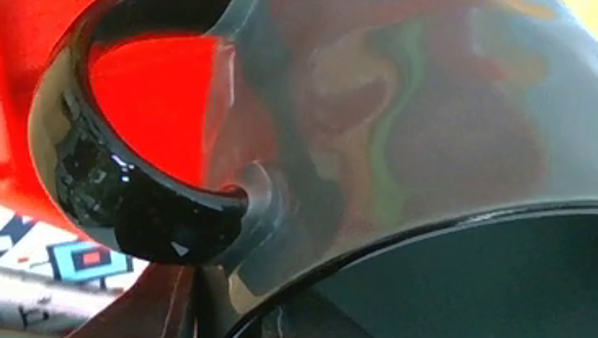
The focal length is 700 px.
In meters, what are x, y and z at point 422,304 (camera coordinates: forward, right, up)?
(0.153, 0.026, -0.029)

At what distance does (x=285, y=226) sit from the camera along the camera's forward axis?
0.098 meters

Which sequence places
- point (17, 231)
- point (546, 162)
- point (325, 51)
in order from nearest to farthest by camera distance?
point (546, 162) < point (325, 51) < point (17, 231)

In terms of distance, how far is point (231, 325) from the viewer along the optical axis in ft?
0.320

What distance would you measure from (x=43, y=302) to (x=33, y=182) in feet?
0.357

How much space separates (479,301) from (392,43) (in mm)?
66

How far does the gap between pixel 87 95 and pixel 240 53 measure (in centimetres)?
4.1

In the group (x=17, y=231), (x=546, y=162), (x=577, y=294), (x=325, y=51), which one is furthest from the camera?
(x=17, y=231)

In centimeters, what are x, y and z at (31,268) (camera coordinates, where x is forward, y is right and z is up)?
(28.2, -11.1, -4.1)

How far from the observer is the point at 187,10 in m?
0.128

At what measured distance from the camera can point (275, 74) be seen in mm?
117

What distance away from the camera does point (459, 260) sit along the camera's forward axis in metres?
0.153

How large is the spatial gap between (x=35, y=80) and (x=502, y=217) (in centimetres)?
18.7

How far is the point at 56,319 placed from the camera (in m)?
0.299

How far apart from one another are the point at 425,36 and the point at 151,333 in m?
0.061

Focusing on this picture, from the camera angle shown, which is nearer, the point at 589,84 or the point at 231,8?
the point at 589,84

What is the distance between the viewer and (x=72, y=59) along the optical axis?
97 millimetres

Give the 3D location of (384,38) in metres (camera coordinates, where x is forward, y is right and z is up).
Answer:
(0.113, 0.013, 0.021)

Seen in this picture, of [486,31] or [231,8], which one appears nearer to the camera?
[486,31]

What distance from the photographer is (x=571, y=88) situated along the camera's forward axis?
106mm

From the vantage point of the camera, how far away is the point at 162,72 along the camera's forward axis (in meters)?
0.257

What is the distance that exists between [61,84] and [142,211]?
0.070ft

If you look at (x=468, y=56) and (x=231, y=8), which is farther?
(x=231, y=8)
